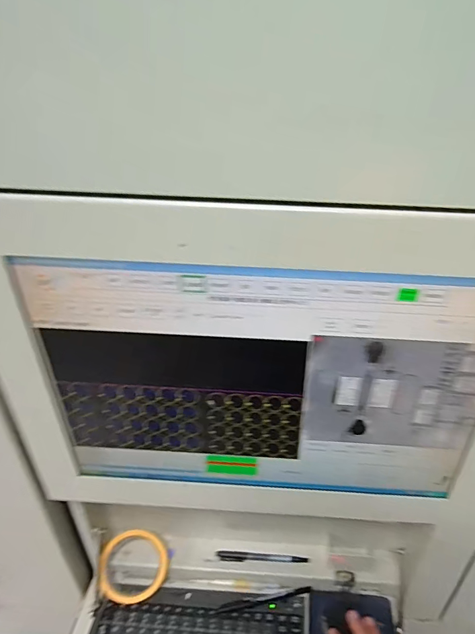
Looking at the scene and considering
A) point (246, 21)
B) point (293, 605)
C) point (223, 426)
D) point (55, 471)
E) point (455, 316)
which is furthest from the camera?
point (246, 21)

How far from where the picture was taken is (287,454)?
0.413 meters

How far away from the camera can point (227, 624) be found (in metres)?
0.527

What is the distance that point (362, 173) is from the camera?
0.693m

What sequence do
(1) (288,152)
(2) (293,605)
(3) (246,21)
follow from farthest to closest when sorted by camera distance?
1. (1) (288,152)
2. (3) (246,21)
3. (2) (293,605)

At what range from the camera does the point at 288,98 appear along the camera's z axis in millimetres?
659

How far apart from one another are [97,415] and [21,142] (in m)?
0.274

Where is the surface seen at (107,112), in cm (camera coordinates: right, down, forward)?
(-14.9, -23.6, 53.8)

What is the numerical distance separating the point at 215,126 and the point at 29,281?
1.309 feet

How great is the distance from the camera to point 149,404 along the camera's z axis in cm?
40.2

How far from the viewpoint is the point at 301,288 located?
0.330 metres

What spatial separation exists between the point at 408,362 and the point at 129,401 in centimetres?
26.4

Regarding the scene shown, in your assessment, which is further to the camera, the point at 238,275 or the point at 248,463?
the point at 248,463

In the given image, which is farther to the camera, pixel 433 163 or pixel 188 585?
pixel 433 163

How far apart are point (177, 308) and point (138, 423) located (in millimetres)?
141

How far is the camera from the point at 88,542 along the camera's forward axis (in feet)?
1.820

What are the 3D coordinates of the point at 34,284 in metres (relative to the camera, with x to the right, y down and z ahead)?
(-0.163, -0.022, 0.357)

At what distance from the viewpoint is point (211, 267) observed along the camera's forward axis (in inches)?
13.27

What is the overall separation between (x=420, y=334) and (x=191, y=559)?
0.514 metres

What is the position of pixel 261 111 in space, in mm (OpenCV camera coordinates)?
(41, -299, 658)

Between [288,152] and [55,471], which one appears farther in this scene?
[288,152]

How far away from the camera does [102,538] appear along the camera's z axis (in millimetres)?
578

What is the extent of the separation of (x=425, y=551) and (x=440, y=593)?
0.310 ft
